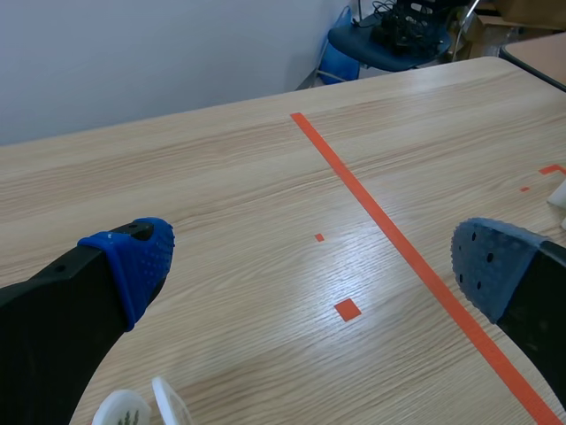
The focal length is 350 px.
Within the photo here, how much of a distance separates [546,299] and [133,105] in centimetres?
110.8

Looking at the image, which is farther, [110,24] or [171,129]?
[110,24]

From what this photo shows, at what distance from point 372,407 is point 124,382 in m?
0.21

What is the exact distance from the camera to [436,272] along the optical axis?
0.38 metres

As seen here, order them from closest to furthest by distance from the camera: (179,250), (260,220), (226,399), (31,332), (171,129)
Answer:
(31,332), (226,399), (179,250), (260,220), (171,129)

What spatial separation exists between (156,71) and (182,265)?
85.6 centimetres

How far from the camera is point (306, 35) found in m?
1.60

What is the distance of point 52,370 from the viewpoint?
0.07 meters

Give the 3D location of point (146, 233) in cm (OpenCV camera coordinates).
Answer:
(-4.0, 0.4, 10.0)

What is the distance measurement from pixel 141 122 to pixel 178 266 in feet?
0.87

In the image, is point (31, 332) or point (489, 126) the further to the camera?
point (489, 126)

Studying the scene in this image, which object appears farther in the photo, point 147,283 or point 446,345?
point 446,345

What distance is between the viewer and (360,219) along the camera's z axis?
1.370ft

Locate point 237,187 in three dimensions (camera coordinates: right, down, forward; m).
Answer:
(-0.061, -0.041, 0.439)

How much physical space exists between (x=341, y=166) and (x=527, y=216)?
0.25 meters

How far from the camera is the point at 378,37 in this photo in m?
1.49

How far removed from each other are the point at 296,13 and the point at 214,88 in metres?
0.54

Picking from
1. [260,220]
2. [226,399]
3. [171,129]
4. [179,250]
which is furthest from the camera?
[171,129]

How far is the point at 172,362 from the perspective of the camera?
0.972 ft

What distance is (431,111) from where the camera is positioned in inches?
23.09

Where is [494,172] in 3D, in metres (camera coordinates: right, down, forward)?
(0.299, -0.068, 0.493)

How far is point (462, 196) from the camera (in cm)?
45.6

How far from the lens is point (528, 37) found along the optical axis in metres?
1.76
